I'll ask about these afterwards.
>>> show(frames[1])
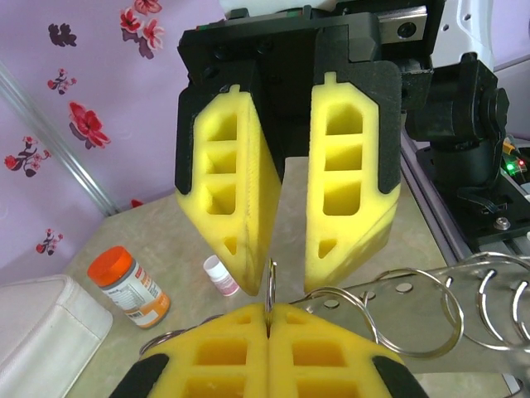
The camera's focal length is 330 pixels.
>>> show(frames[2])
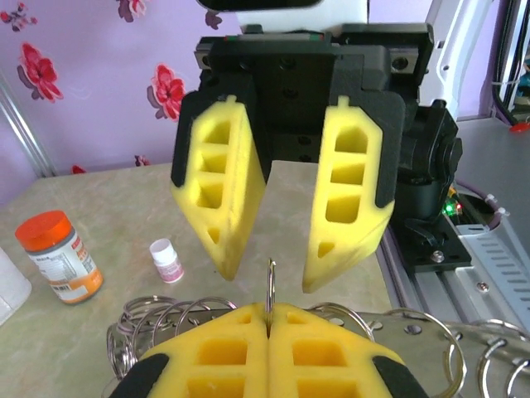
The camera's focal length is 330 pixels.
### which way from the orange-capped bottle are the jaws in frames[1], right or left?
right

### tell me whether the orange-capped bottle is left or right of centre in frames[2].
left

